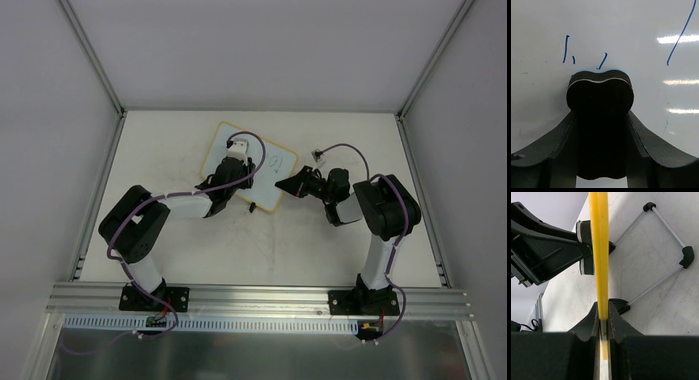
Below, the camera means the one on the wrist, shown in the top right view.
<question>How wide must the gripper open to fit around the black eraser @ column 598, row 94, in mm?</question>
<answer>27</answer>
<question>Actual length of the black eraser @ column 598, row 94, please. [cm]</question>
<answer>3.9</answer>
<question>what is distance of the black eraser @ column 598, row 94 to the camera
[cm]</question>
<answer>13.2</answer>
